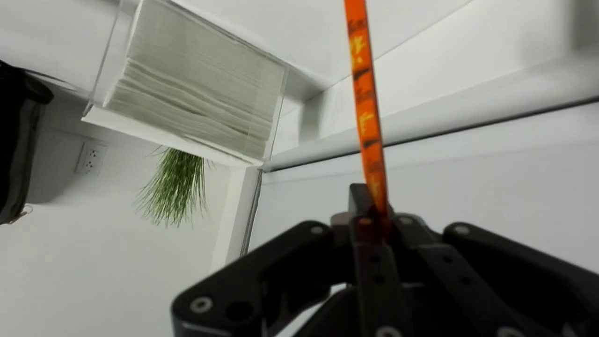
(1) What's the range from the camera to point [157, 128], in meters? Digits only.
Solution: 0.470
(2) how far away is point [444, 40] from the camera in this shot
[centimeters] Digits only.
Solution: 39.6
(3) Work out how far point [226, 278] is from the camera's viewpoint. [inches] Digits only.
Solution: 3.7
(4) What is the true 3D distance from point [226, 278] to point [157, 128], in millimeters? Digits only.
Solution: 424
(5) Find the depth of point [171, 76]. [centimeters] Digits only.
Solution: 48.6
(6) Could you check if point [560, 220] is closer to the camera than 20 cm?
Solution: no
